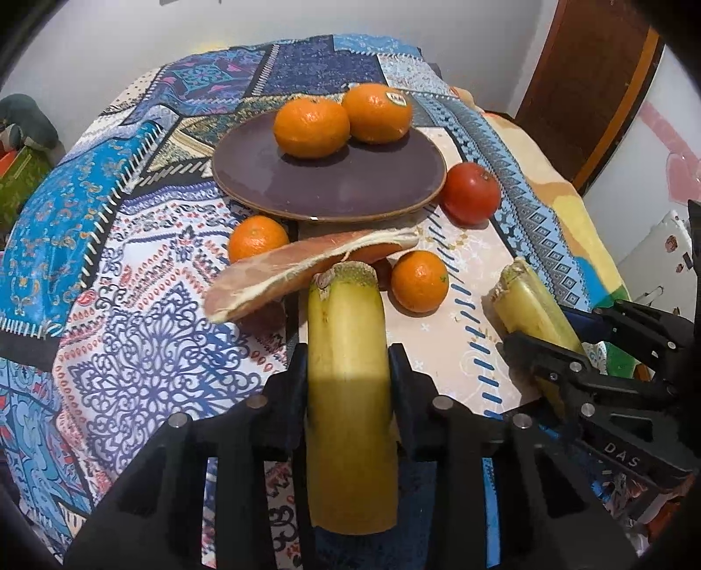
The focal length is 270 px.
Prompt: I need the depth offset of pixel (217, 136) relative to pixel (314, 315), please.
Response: 4.9 inches

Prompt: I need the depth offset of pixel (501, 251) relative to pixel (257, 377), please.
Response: 2.6 inches

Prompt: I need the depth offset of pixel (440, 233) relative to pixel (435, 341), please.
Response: 1.9 inches

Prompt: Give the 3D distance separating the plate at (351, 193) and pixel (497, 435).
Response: 6.9 inches

